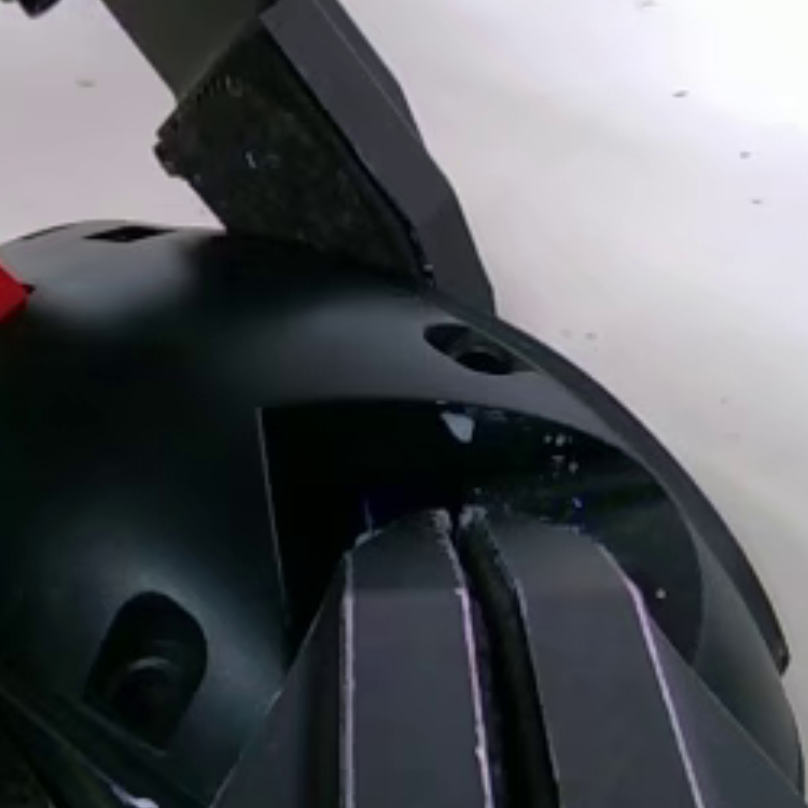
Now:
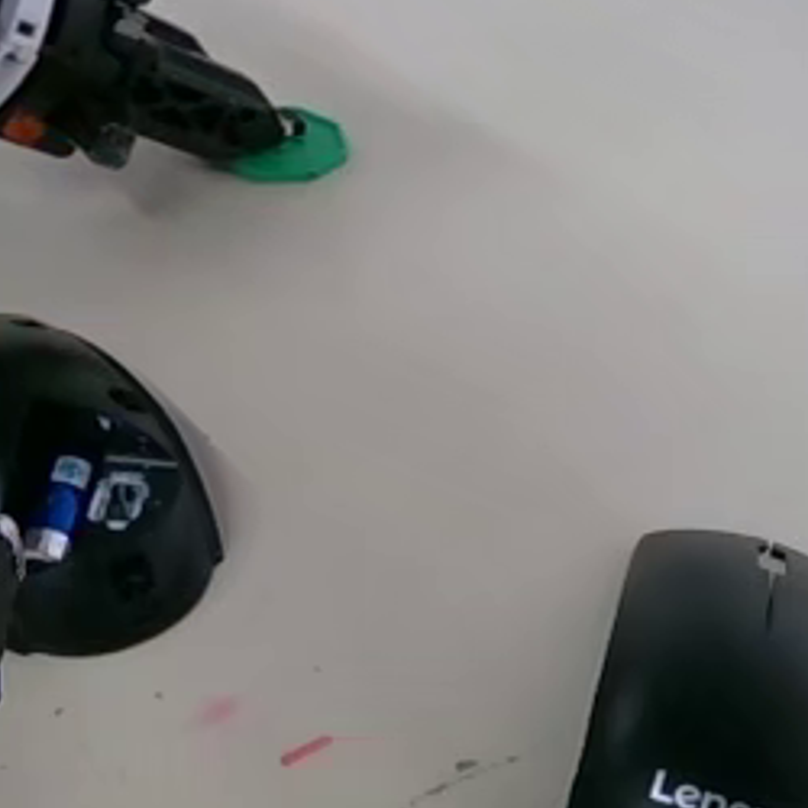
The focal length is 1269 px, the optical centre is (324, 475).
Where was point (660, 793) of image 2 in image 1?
out of view
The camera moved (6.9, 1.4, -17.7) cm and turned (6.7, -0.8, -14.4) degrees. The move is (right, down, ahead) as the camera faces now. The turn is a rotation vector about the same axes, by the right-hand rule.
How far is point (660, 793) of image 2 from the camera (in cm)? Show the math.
In image 1: out of view, so can't triangulate
Estimated depth ~ 21.8 cm
